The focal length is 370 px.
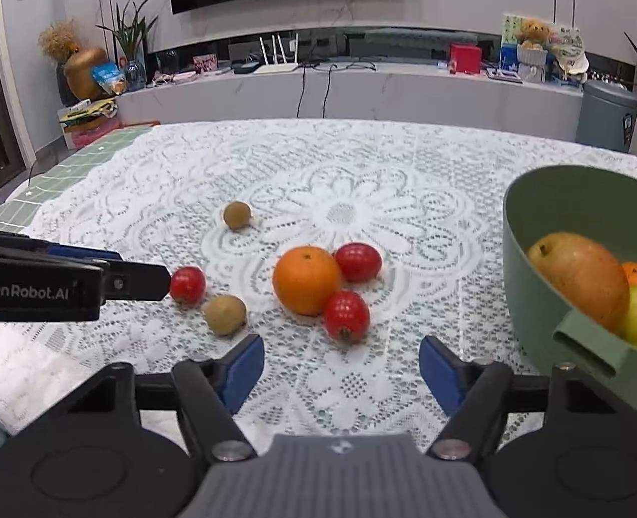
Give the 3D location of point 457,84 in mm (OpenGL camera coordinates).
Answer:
(570, 728, -1370)

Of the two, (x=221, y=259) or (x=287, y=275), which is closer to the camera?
(x=287, y=275)

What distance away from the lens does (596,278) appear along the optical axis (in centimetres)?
14.3

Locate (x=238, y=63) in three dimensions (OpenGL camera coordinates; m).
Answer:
(-0.446, 1.050, -1.801)

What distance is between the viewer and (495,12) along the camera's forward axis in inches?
51.52

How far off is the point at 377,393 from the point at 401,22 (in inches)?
69.95

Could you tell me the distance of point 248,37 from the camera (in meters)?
1.708

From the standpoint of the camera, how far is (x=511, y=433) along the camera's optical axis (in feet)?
0.550

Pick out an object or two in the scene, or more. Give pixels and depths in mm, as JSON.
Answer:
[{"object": "large reddish-yellow fruit", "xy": [581, 277], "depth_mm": 146}, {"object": "worktop", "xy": [98, 167], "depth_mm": 551}, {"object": "green bowl", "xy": [599, 197], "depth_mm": 235}]

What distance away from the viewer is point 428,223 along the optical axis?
0.331m

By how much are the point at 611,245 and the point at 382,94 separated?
1.430 meters

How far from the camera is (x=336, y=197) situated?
14.85 inches

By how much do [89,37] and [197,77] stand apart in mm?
1006

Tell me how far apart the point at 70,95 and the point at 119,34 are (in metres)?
0.584

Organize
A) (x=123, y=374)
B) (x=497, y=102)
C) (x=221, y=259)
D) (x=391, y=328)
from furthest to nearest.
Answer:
(x=497, y=102)
(x=221, y=259)
(x=391, y=328)
(x=123, y=374)

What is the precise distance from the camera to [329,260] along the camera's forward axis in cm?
24.7

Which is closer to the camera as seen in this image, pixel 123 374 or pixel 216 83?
pixel 123 374

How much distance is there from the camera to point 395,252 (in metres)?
0.303
